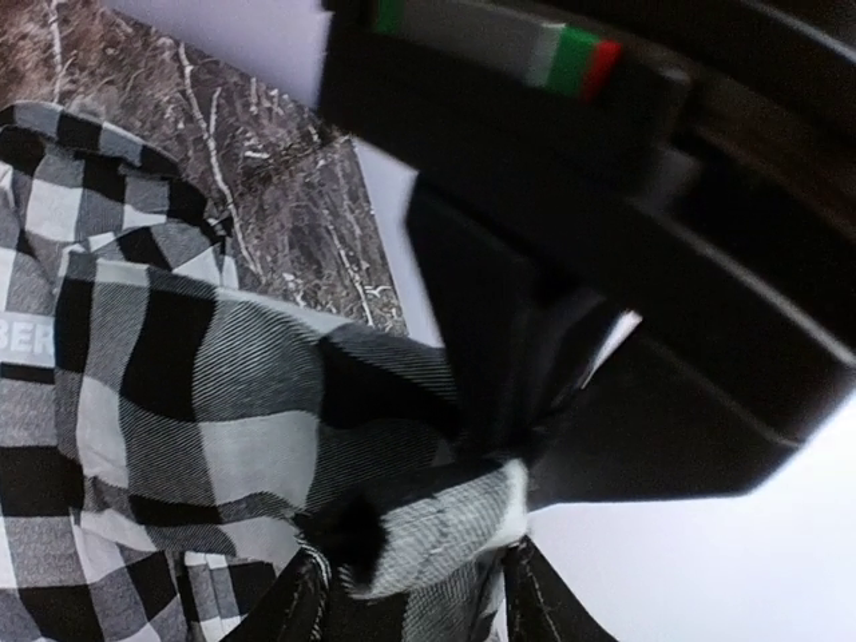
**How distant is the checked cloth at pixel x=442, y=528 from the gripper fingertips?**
0.04 metres

